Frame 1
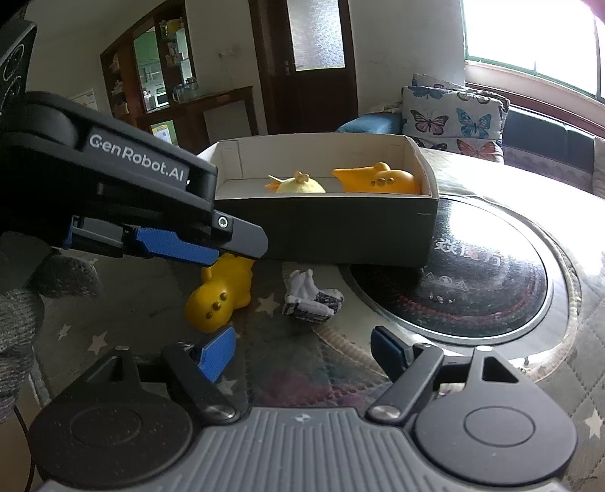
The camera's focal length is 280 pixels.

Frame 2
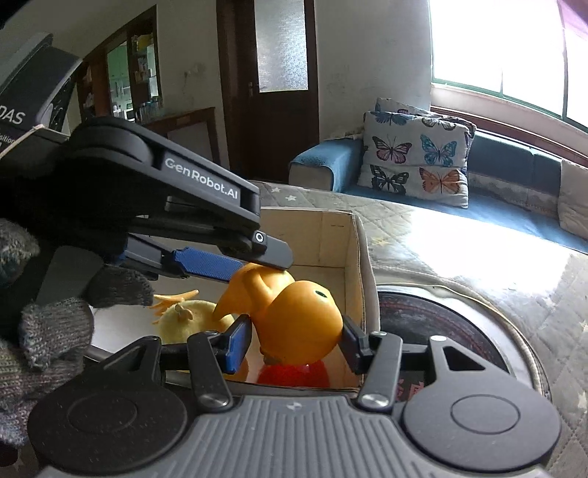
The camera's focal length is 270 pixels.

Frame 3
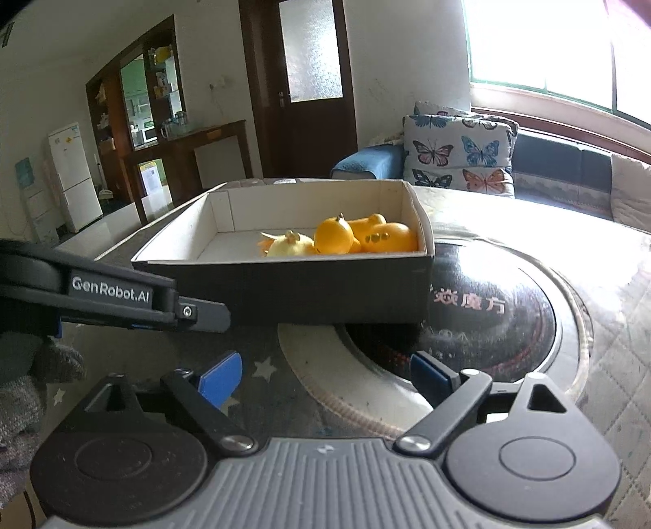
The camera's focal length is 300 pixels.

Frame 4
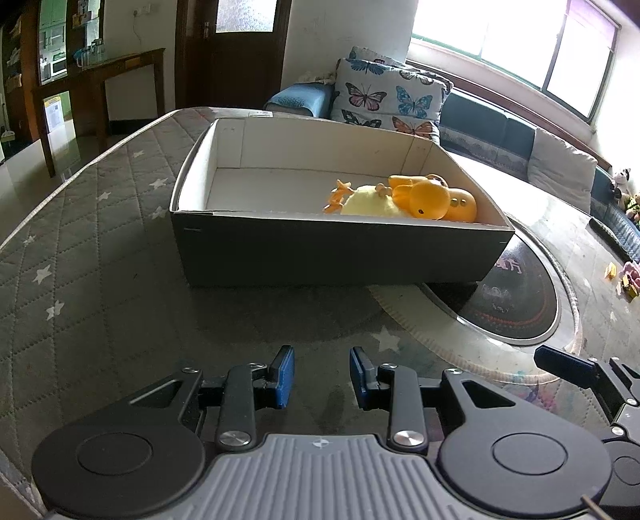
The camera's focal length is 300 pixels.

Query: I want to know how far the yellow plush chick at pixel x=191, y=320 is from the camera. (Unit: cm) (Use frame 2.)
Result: 17.1
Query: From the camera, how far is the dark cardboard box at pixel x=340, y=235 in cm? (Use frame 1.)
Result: 22.7
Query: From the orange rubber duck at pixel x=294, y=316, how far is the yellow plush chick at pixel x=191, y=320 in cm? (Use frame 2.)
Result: 9.0
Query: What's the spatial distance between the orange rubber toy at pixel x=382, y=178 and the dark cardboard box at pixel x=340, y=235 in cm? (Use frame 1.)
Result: 6.9
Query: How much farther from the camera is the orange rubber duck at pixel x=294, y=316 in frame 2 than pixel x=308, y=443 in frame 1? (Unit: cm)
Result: 6.9
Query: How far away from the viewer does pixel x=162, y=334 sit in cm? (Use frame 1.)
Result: 20.4
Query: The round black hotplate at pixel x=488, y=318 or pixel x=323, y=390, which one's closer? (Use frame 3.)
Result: pixel x=323, y=390
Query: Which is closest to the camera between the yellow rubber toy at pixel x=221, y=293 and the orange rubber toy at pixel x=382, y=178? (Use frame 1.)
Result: yellow rubber toy
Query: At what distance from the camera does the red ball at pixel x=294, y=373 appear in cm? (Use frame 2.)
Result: 16.3
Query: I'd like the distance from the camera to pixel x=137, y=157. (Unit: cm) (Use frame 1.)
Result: 6.9
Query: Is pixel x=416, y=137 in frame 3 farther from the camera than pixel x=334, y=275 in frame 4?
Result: Yes
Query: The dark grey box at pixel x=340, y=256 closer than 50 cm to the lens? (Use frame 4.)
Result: Yes
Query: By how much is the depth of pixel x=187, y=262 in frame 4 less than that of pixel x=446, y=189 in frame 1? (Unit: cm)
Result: 16.2
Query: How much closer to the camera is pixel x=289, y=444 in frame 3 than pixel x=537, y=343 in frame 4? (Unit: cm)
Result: 17.7
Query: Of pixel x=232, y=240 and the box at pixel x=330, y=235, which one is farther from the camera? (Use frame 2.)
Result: box at pixel x=330, y=235
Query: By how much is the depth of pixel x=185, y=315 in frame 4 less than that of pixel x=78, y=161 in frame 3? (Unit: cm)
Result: 247.8
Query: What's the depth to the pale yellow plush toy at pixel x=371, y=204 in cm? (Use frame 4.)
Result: 23.3
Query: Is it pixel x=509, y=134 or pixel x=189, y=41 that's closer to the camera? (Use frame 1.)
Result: pixel x=509, y=134
